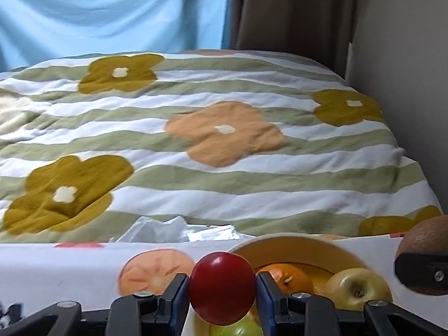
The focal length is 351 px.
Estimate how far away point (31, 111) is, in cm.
90.1
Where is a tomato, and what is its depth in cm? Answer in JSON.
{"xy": [223, 287], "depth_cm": 13.7}
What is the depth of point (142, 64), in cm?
107.9
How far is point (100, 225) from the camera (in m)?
0.603
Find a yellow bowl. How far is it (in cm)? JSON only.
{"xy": [323, 247], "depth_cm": 34.7}
